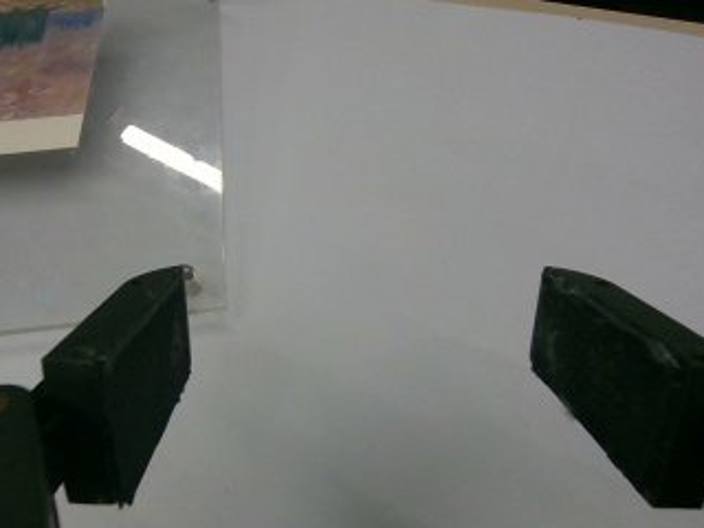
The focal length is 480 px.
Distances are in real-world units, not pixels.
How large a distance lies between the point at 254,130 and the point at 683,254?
0.695 ft

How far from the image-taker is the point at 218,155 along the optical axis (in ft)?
0.811

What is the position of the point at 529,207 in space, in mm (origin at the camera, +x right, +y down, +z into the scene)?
(80, -26, 225)

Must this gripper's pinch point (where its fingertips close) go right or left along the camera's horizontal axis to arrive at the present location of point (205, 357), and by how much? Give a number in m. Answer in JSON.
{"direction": "left", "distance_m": 0.053}

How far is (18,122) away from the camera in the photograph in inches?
8.53

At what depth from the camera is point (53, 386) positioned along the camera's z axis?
63mm

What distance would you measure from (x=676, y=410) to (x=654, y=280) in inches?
5.91

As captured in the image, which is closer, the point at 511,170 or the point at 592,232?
the point at 592,232

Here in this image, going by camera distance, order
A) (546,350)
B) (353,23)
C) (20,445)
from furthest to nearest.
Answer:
(353,23) → (546,350) → (20,445)

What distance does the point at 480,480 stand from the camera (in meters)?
0.144

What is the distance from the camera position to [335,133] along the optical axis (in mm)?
262

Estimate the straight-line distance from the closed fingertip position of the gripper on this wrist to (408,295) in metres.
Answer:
0.079

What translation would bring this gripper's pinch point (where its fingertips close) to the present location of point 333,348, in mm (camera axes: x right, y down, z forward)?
(-8, 24, 60)

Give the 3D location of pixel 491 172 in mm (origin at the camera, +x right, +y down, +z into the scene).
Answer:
(68, -45, 241)

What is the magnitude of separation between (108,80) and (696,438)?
1.138 ft

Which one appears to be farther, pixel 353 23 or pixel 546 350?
pixel 353 23

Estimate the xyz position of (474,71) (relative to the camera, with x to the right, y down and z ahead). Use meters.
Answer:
(0.077, -0.122, 0.308)

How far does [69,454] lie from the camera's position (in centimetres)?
6.4

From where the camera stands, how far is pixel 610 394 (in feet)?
0.262

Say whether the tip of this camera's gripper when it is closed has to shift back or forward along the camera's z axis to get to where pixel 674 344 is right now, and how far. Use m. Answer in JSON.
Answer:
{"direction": "back", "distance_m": 0.042}

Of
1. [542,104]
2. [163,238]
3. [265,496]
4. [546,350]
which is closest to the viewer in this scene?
[546,350]

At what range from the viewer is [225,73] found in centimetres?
30.7

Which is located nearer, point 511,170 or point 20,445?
point 20,445

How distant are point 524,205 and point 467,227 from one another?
0.032 m

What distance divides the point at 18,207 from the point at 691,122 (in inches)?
13.94

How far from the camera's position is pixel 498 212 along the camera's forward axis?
0.729 feet

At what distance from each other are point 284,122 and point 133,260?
0.120 metres
